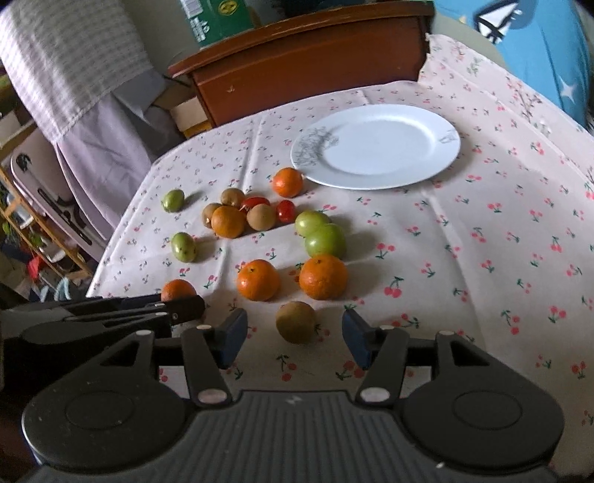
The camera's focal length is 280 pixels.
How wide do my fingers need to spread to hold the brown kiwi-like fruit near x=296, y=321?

approximately 2.5 cm

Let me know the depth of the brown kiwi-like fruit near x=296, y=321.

approximately 15.8 cm

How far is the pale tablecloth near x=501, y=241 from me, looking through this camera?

approximately 17.3 cm

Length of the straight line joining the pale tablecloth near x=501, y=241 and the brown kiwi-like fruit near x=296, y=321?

approximately 17.0 cm

